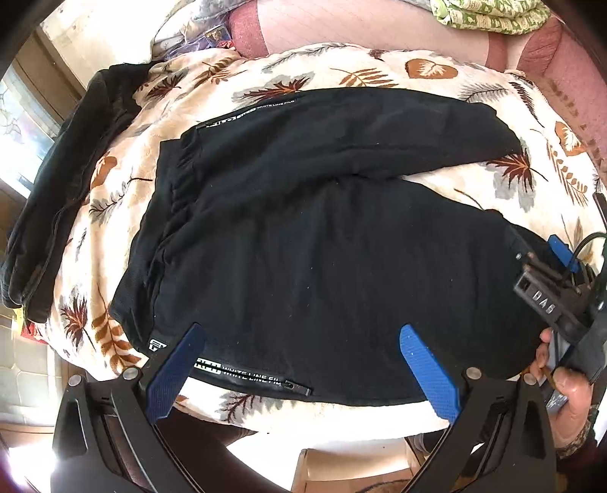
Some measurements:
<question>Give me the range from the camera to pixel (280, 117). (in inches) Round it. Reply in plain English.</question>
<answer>Relative to the camera, pixel (280, 117) sits at a depth of 11 inches.</answer>
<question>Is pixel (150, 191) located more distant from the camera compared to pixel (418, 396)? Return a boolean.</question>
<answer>True</answer>
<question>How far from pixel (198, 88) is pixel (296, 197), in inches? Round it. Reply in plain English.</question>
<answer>The direct distance between pixel (296, 197) and pixel (198, 88) works out to 15 inches.</answer>
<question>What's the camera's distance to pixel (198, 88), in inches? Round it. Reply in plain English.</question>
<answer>The distance from the camera to pixel (198, 88) is 14 inches.</answer>
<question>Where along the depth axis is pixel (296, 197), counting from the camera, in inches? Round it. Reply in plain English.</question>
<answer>The distance from the camera to pixel (296, 197) is 9 inches.</answer>
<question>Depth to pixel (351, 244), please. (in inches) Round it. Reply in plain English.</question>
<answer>Judging by eye, pixel (351, 244) is 8 inches from the camera.</answer>
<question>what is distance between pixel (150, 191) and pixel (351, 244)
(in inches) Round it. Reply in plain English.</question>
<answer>The distance of pixel (150, 191) from pixel (351, 244) is about 11 inches.</answer>
